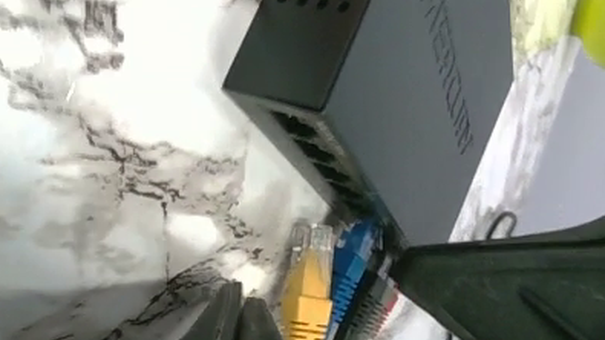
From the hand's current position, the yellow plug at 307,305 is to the right.
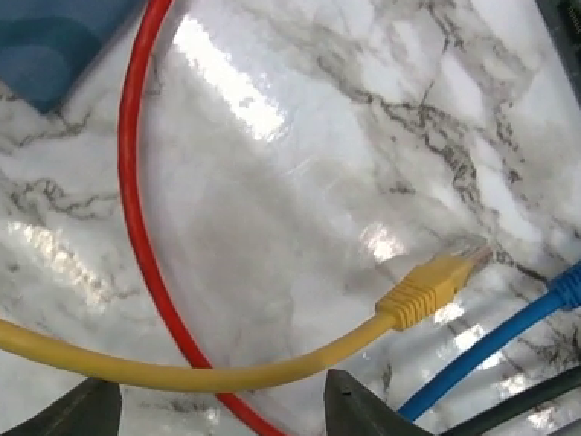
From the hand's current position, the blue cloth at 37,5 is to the left.
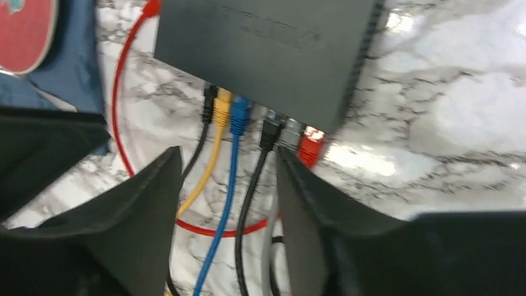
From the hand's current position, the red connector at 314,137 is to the right.
